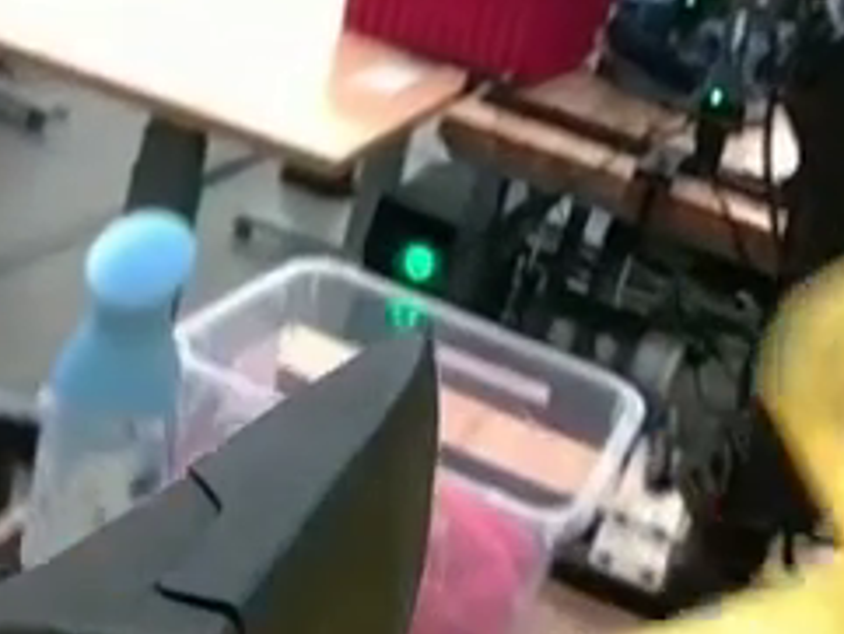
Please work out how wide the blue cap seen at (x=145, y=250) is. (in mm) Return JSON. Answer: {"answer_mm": 45}
